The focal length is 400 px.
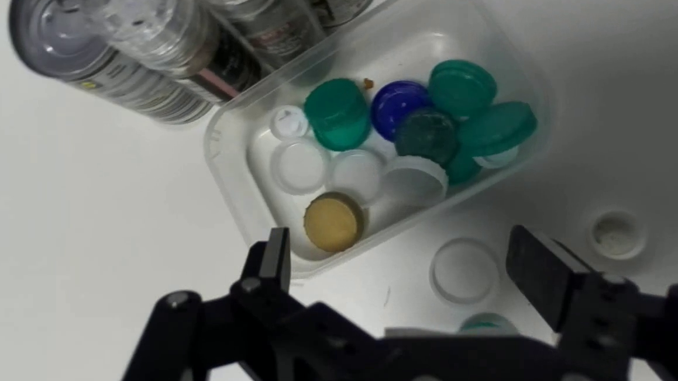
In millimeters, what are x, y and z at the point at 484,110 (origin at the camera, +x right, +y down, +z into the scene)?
(84, -46, 236)

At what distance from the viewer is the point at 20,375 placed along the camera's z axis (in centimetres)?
31.2

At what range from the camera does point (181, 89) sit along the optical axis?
10.03 inches

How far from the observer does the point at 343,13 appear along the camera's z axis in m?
0.271

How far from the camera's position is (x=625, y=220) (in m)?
0.239

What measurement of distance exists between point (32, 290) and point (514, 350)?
0.373 meters

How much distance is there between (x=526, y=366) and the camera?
80 millimetres

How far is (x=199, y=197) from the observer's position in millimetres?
294

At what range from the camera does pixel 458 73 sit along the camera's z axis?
9.74 inches

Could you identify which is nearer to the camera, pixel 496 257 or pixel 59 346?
pixel 496 257

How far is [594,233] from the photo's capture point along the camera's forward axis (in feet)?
0.792

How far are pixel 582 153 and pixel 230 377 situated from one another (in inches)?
10.72

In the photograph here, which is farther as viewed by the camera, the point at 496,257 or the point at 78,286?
the point at 78,286

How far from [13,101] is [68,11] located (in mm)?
192

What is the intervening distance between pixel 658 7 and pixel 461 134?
142mm

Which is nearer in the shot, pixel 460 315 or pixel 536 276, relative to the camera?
pixel 536 276

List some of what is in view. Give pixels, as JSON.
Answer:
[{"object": "clear container", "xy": [242, 184]}]

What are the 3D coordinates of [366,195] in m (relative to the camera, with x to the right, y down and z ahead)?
(0.018, 0.003, 0.267)
